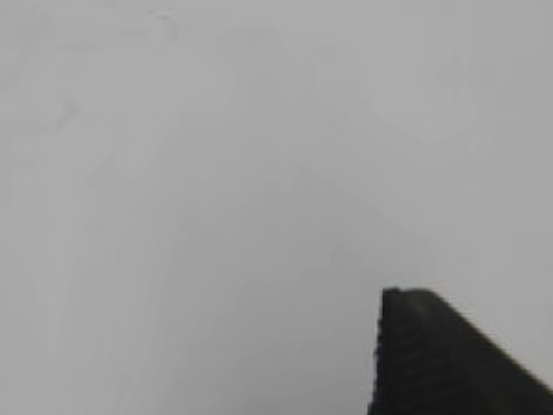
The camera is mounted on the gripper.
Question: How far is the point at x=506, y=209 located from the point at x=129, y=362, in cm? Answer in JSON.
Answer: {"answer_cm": 17.0}

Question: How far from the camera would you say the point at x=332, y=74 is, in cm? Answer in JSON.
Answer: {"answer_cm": 44.1}

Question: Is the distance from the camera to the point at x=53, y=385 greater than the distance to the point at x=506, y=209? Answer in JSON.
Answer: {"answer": false}

